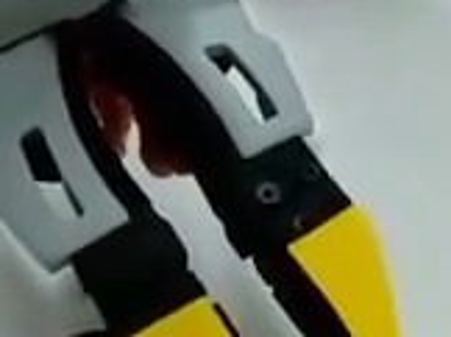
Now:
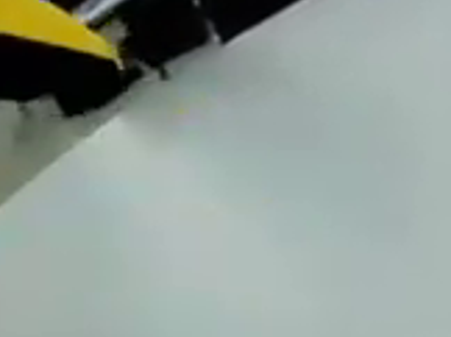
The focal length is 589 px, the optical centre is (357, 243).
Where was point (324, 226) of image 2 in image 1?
[424, 163]
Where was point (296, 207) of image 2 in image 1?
[402, 136]
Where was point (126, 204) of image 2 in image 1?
hidden
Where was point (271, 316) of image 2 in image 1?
hidden
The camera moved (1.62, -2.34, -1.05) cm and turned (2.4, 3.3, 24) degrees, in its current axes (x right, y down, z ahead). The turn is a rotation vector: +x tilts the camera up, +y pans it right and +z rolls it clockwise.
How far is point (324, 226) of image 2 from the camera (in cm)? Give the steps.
Same point in image 1: (424, 163)
Lens distortion: small
Corrected for the turn = (424, 163) rotated by (-2.4, -3.3, -24) degrees = (358, 174)
Disparity in y = 174 - 226 = -52 px
Pixels from centre = 174 - 243 = -69 px
Depth = (focal length * move down - pixels from centre * move ahead) / disparity = (589 * (-2.34) - (-69) * (-1.05)) / (-52) = (-1378.26 - 72.45) / (-52) = -1450.71 / (-52) = 27.9 cm
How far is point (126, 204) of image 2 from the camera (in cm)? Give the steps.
Same point in image 1: hidden, so can't triangulate
Depth ≈ 37.4 cm
